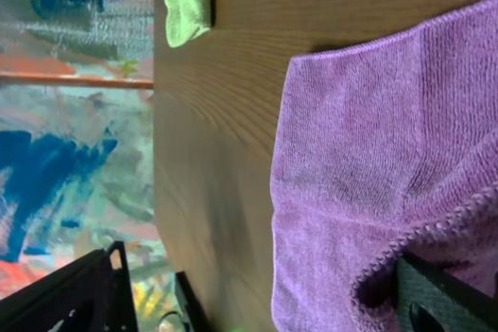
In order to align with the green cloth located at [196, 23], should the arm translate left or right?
The answer is left.
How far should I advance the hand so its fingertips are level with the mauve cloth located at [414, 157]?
9.6 cm more.
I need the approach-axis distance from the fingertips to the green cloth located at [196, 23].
42.1 cm from the fingertips.
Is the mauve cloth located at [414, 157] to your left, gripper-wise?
No
